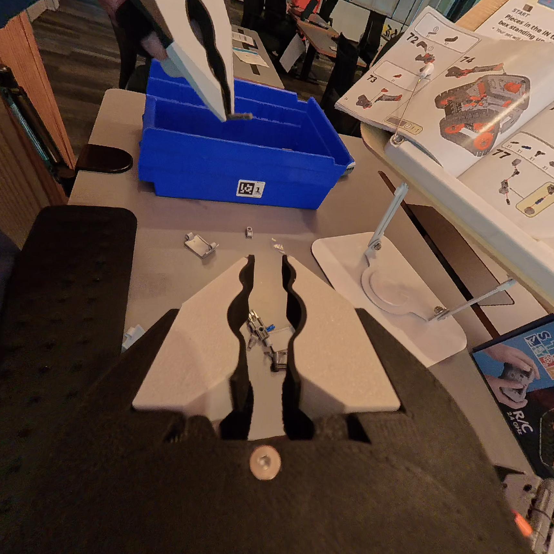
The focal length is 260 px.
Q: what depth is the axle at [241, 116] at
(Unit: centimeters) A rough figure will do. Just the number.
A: 24
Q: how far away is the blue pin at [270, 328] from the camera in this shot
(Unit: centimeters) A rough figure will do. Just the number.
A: 30
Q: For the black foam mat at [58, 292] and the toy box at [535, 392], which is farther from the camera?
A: toy box
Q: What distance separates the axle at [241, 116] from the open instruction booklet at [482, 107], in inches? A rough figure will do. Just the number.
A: 8
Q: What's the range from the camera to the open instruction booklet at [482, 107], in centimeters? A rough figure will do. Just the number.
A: 24
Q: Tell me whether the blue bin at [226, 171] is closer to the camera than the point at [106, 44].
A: yes
